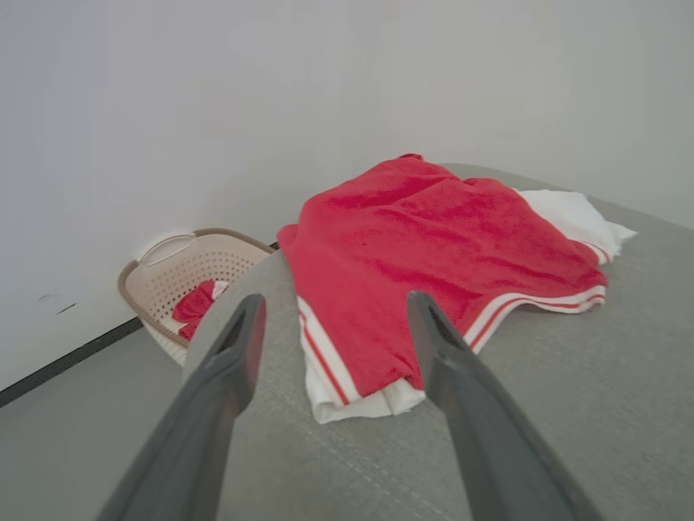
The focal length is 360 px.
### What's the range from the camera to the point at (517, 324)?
Estimated at 272 millimetres.

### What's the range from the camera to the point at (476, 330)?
Estimated at 255 millimetres.

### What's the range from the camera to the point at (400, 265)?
Estimated at 297 millimetres.

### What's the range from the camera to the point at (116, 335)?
Estimated at 739 millimetres.

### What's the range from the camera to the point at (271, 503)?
Estimated at 197 millimetres.

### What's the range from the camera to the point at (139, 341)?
Estimated at 777 millimetres.

